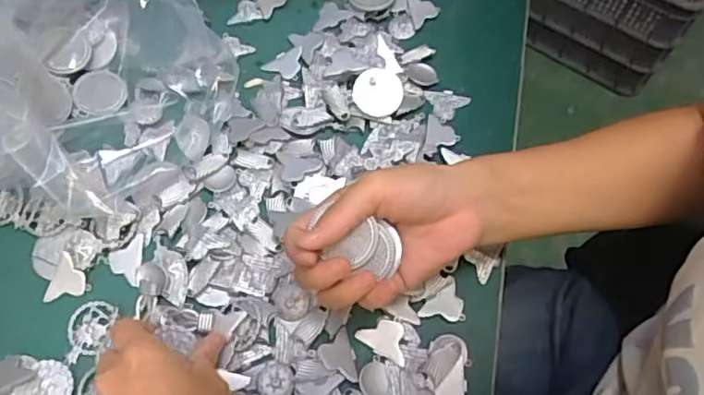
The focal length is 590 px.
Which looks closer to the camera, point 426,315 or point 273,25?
point 426,315

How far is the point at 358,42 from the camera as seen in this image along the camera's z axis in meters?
0.48

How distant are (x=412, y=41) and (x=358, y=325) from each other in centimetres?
24.2

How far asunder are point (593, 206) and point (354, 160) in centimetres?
16.6

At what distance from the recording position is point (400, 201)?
0.33m

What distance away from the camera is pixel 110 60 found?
0.48m

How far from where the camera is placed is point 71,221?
1.378 ft

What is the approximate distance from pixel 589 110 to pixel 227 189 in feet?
3.87

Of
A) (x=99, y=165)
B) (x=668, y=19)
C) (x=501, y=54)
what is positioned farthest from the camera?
(x=668, y=19)

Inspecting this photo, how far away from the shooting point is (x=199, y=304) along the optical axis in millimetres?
399

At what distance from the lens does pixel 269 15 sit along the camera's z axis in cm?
50.6

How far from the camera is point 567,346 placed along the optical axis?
1.666 feet

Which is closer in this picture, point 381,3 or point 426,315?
point 426,315

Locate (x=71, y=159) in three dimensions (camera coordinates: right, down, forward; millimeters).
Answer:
(-211, -29, 442)

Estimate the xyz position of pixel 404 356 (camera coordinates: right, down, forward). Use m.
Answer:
(0.034, 0.103, 0.381)

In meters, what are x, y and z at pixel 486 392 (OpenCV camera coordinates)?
(0.086, 0.125, 0.376)

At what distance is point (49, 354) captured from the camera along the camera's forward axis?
0.39 metres

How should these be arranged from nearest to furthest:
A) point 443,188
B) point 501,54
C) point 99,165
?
point 443,188, point 99,165, point 501,54

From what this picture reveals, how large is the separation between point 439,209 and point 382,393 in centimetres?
12.7

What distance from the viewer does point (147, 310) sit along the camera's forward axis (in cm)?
39.4

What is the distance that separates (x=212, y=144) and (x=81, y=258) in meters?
0.12

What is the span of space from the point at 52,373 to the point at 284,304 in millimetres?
154
